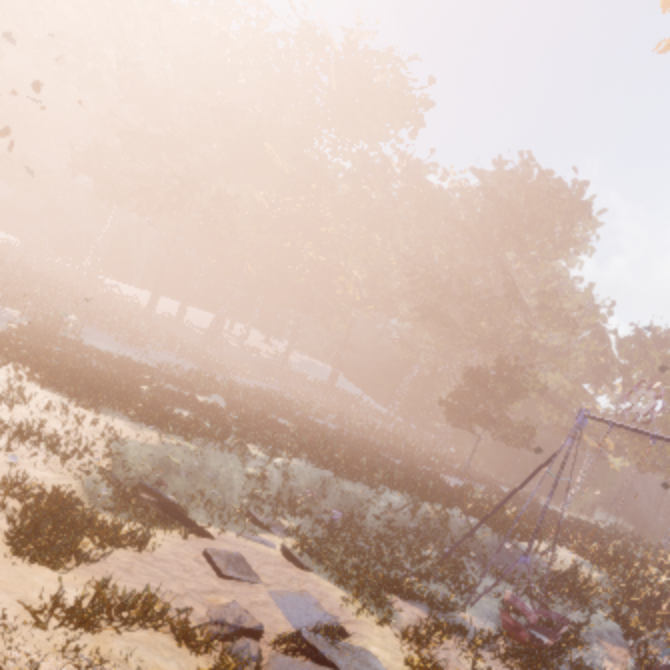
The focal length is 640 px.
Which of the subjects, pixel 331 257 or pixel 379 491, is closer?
pixel 379 491

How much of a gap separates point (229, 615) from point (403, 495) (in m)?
15.2

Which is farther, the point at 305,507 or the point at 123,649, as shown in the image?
the point at 305,507

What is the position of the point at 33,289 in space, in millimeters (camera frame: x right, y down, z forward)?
(-20523, -2579, 49931)

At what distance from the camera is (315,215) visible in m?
68.9

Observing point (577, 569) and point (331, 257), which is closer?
point (577, 569)

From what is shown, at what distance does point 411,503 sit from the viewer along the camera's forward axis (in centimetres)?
2299

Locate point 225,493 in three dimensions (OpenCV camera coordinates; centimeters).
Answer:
(-304, 456, 1835)

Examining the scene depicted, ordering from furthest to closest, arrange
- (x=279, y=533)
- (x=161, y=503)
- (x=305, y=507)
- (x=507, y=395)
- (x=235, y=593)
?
(x=507, y=395) → (x=305, y=507) → (x=279, y=533) → (x=161, y=503) → (x=235, y=593)

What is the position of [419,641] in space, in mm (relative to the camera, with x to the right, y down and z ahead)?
(1689, 6255, 12147)

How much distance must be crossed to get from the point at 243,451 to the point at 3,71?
180 feet

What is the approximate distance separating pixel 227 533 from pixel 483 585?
338 inches

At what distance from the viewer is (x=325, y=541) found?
17301 mm

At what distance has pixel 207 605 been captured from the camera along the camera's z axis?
11010 mm

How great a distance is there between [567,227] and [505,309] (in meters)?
11.3

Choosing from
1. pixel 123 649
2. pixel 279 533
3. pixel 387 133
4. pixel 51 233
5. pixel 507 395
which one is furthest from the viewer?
pixel 51 233

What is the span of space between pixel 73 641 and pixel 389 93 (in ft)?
232

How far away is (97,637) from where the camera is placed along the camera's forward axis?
8.17 metres

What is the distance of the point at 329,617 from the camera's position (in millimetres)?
11901

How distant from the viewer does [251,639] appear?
981cm

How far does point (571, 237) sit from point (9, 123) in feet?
157

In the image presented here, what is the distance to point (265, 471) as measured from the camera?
20762 mm

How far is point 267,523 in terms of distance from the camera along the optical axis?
56.3ft
